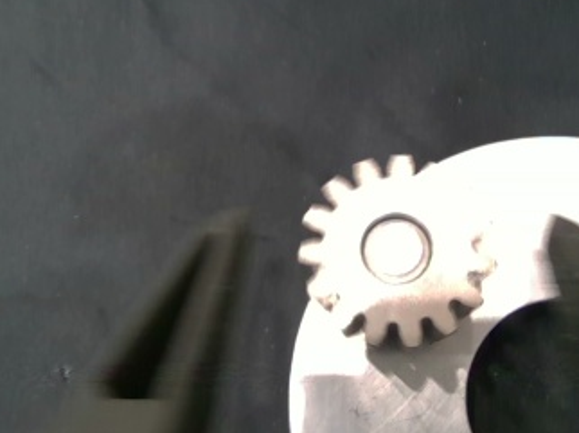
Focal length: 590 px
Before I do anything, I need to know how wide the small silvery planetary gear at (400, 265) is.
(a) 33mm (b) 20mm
(a) 33mm
